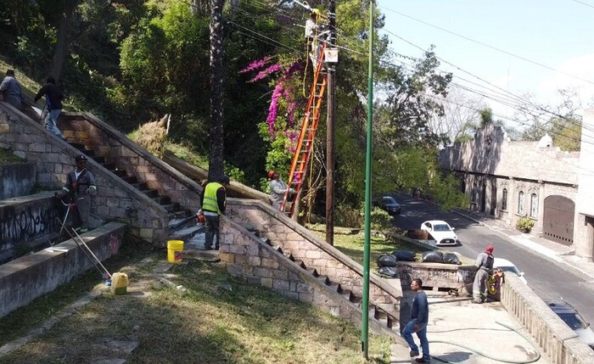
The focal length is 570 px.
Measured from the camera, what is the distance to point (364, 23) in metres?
22.8

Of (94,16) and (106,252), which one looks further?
(94,16)

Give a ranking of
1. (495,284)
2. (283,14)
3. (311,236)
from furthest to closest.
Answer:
(283,14), (495,284), (311,236)

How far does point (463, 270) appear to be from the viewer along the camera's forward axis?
17.2 metres

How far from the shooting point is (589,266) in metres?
28.5

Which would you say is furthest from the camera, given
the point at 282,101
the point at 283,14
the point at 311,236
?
the point at 283,14

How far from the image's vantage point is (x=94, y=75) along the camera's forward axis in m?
25.1

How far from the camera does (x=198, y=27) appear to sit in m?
25.7

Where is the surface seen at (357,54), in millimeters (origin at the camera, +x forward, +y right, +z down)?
(22203, 2349, -4928)

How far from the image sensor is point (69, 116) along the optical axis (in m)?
14.6

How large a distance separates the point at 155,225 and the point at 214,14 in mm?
5871

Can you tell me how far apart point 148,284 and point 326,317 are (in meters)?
3.65

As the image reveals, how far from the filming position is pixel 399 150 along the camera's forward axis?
24.4m

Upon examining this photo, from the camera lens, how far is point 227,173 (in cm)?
2336

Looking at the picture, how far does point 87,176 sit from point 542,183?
102 ft

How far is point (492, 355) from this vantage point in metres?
11.6

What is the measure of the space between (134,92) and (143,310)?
745 inches

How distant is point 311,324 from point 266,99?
16.7 meters

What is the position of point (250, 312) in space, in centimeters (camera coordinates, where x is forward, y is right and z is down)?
(1034, -83, 236)

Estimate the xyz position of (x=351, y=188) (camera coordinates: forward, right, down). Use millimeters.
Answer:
(22875, 2183, 271)

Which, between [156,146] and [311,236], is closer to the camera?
[311,236]

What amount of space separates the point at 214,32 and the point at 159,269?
675cm

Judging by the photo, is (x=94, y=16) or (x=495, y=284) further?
(x=94, y=16)
